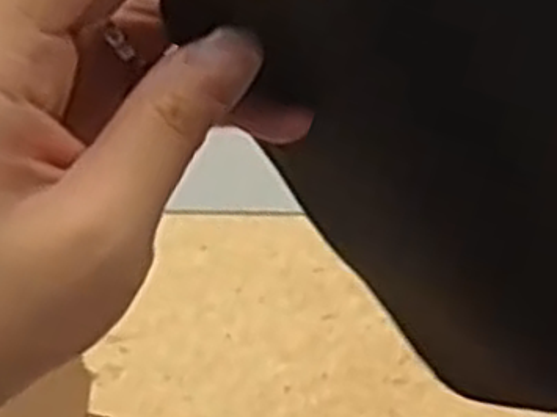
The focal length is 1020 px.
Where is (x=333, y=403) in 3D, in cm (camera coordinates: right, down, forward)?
(3.0, 10.3, 54.9)

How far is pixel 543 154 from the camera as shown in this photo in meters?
0.275

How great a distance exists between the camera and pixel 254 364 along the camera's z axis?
0.561m

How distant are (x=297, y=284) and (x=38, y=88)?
35.7 centimetres

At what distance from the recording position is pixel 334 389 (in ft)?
1.807

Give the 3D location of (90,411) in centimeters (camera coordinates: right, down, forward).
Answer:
(-9.5, 10.5, 56.6)

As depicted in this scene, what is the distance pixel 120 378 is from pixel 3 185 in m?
0.366

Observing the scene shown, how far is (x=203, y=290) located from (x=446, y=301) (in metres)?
0.260

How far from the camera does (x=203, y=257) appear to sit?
58.0 centimetres

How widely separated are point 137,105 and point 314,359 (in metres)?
0.346

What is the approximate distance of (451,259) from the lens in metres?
0.319

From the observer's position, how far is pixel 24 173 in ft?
0.724

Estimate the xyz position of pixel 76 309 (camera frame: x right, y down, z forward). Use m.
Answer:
(-0.040, 0.020, 0.221)

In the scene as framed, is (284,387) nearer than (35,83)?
No

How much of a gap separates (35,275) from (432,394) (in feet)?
1.182

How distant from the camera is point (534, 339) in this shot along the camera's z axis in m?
0.343

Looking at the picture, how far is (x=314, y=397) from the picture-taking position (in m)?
0.552

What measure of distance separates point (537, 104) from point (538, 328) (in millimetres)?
104

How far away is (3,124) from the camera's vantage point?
21.4cm
